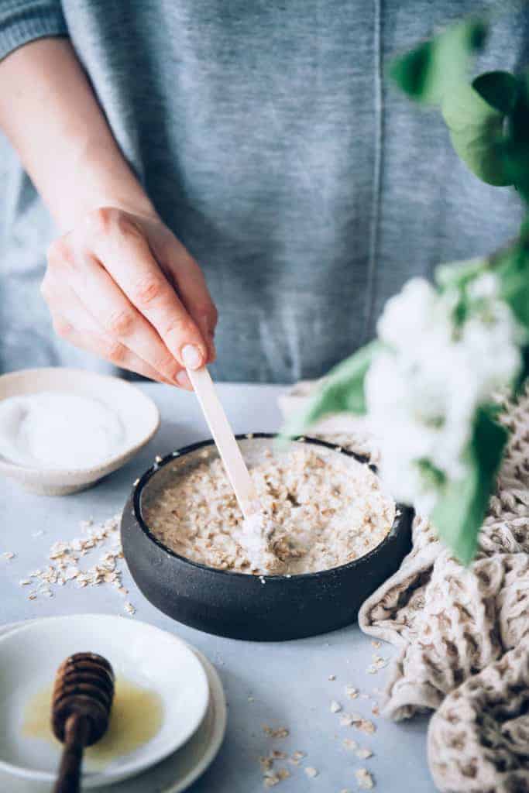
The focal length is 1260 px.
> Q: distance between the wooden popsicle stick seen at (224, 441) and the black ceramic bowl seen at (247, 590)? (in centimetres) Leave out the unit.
9.8
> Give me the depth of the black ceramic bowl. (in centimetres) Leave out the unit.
57.0
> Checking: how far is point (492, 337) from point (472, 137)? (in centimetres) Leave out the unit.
12.1
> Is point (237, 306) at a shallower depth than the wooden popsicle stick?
nope
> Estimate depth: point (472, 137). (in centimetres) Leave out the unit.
50.8
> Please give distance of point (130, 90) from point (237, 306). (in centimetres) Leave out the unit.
17.0
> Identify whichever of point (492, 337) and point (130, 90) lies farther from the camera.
point (130, 90)
